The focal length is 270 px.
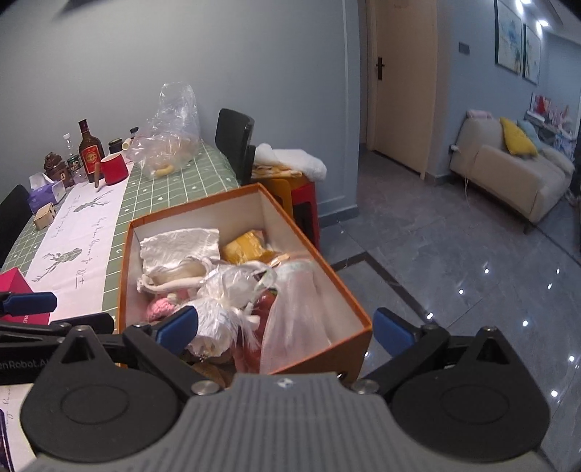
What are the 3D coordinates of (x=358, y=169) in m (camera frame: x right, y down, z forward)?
(0.677, -0.704, 2.404)

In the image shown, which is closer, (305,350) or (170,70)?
(305,350)

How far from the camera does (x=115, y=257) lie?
1.561 feet

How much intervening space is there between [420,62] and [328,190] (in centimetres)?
150.1

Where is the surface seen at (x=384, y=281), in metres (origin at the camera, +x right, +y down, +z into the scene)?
(0.507, 0.192, 1.343)

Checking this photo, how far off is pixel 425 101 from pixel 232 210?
2.249 m

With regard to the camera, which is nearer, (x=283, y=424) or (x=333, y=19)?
(x=283, y=424)

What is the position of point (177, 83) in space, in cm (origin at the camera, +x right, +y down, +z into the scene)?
(-43.6, -64.7, 89.2)

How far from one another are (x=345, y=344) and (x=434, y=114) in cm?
234.7

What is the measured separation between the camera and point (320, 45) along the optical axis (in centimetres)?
107.0

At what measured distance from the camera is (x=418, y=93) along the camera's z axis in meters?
1.906

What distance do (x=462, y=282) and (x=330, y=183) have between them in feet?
3.163

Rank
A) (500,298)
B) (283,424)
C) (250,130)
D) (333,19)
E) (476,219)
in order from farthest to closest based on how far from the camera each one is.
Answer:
(476,219)
(500,298)
(333,19)
(250,130)
(283,424)

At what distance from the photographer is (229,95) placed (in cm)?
105.6

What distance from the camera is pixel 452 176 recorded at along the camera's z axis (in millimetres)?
2126

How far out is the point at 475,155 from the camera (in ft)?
5.872

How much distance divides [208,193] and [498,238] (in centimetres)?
192.2

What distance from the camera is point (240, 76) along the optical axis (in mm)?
1026

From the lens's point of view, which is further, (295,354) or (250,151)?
(250,151)

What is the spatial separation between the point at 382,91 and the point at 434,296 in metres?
2.108

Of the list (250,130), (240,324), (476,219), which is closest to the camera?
(240,324)

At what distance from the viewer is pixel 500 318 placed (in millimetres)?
1044

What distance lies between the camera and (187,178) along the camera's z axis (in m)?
0.732
